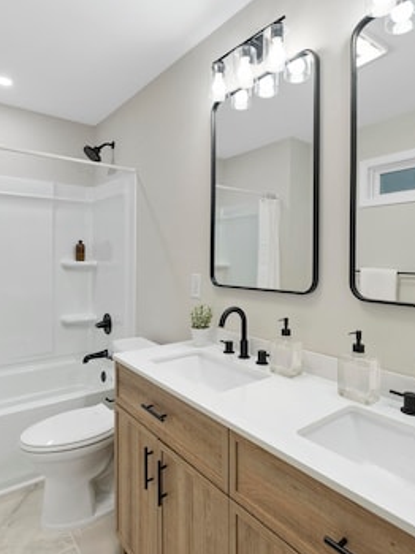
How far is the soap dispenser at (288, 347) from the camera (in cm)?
130.8
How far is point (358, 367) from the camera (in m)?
1.073
